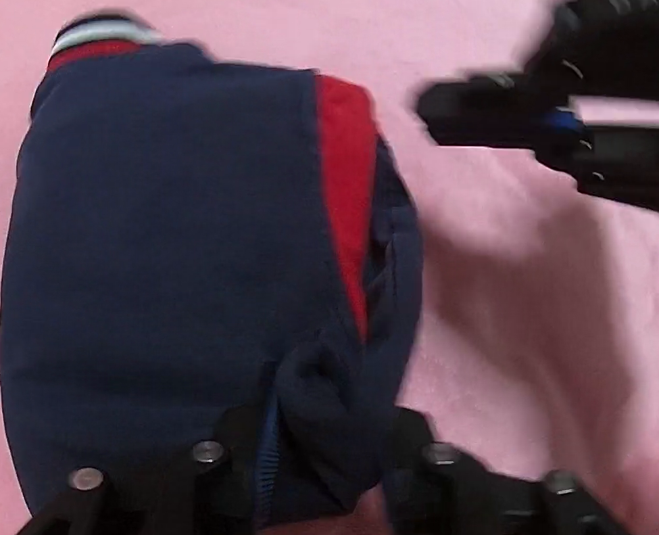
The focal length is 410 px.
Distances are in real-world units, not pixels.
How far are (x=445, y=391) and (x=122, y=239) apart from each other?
13.6 centimetres

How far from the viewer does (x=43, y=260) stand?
10.7 cm

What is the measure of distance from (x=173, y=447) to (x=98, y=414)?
2.5cm

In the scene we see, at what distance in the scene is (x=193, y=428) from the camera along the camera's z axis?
101 millimetres

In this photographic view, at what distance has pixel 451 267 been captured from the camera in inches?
7.29

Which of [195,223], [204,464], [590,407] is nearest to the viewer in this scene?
[204,464]

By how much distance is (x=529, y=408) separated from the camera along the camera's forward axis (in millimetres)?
165

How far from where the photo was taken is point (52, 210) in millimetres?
111

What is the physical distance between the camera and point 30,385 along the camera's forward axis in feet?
0.318

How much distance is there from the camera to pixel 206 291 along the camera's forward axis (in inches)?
4.50

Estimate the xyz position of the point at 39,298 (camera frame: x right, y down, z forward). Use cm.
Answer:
(-9.1, 0.9, 10.3)

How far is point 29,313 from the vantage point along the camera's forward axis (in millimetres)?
102

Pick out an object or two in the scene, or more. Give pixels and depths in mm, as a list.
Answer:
- navy jacket (169,258): 114 mm

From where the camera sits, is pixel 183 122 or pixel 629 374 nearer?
pixel 183 122

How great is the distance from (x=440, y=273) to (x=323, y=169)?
8.1 cm

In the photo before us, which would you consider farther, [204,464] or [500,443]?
[500,443]

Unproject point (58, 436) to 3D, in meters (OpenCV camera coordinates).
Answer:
(-0.082, 0.050, 0.094)

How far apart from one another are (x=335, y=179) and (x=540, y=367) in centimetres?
13.5
